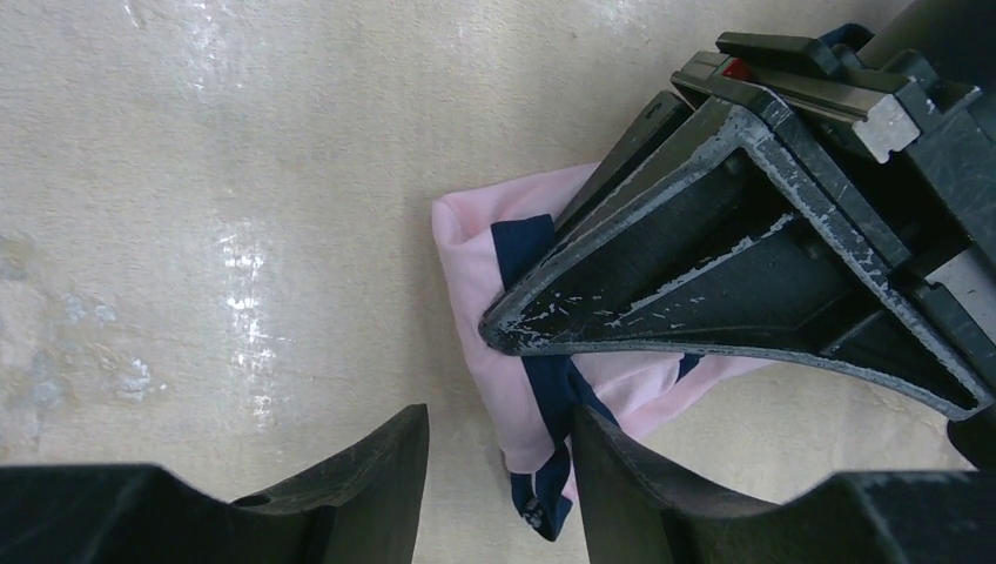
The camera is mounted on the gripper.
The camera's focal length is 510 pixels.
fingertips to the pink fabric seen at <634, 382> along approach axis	20 mm
